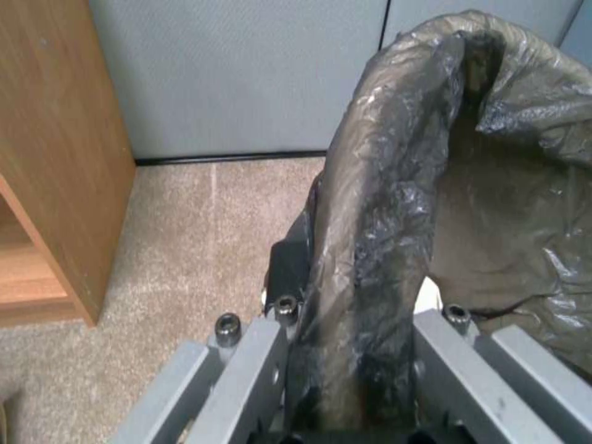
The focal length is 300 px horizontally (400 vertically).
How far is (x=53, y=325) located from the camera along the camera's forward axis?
1.717 ft

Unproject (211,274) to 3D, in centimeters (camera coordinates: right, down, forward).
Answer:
(-16.9, 7.1, 59.9)

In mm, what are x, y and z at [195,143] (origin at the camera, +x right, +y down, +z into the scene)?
(-242, -146, 725)

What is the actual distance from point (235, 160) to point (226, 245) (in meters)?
0.205

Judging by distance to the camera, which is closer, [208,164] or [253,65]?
[253,65]

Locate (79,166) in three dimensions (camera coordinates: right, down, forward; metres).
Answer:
(-0.352, -0.071, 0.490)

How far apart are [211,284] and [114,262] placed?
7.76 inches

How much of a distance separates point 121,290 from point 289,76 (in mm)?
457

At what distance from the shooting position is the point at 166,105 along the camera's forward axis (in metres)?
0.656

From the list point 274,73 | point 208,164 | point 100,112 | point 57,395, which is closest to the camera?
point 57,395

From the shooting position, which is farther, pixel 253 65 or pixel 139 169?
pixel 139 169

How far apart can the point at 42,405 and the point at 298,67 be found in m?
0.617

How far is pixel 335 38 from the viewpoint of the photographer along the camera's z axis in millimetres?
612

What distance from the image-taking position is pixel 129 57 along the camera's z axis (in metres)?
0.583

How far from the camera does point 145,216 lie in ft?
2.171

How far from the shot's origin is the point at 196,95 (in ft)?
2.138

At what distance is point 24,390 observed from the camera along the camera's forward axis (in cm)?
46.5

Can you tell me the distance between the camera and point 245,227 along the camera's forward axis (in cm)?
66.8

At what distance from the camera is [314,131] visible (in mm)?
746

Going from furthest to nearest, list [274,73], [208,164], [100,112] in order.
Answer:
[208,164] → [274,73] → [100,112]

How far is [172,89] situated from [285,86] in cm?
23.4

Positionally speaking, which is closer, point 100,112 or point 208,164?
point 100,112

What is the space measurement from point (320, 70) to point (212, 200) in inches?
12.65
